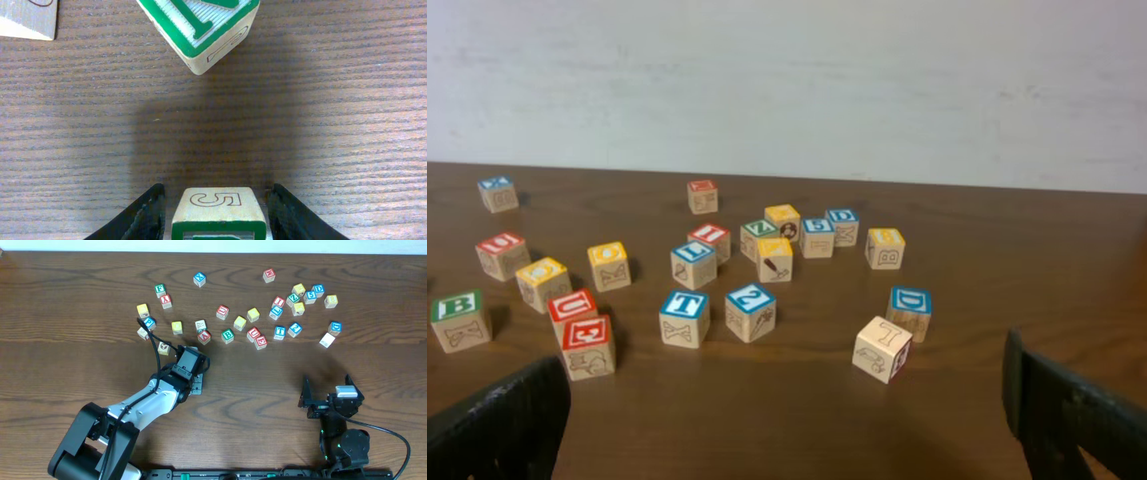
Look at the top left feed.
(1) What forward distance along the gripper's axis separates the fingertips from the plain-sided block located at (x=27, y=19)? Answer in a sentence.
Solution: The axial distance from the jaws to the plain-sided block located at (x=27, y=19) is 0.018m.
